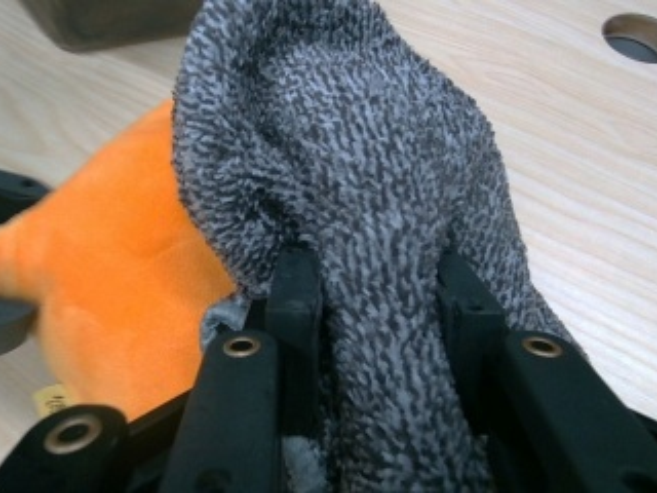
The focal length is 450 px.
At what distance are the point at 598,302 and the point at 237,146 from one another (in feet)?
0.618

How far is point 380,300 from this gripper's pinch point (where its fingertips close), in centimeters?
3.6

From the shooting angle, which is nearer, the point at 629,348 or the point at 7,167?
the point at 629,348

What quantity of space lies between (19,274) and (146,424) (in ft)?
0.208

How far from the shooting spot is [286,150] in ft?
0.281

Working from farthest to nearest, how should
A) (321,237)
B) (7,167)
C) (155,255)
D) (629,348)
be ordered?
(7,167) > (629,348) > (155,255) > (321,237)

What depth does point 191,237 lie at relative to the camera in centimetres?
11.5

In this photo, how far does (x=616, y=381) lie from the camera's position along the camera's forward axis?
0.611ft

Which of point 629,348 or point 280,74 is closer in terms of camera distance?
point 280,74

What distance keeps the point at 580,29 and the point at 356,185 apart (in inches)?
11.72

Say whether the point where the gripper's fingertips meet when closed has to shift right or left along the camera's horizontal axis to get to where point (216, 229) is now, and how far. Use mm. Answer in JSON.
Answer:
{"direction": "left", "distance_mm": 30}

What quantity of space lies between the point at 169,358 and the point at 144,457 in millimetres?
37

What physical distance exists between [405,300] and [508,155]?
0.197 metres

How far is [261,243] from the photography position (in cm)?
8.8

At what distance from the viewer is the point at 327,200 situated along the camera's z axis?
0.082 meters

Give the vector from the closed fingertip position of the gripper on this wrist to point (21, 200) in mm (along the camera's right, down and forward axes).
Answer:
(-99, -22, 17)

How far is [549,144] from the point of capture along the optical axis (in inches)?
9.71

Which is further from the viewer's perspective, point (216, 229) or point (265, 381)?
point (216, 229)

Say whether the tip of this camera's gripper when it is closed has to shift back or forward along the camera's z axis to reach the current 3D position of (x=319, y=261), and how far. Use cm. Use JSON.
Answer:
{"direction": "back", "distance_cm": 2.9}

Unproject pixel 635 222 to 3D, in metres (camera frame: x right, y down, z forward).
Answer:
(0.153, -0.012, 0.223)

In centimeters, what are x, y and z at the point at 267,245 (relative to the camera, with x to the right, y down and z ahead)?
(-1.2, 0.0, 8.8)

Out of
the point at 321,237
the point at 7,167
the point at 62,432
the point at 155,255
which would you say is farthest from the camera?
the point at 7,167

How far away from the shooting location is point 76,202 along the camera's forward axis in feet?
0.375

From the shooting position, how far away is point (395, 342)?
0.074 metres

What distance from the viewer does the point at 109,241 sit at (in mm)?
109

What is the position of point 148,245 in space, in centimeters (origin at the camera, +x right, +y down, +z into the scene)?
(-4.5, 0.0, 11.2)
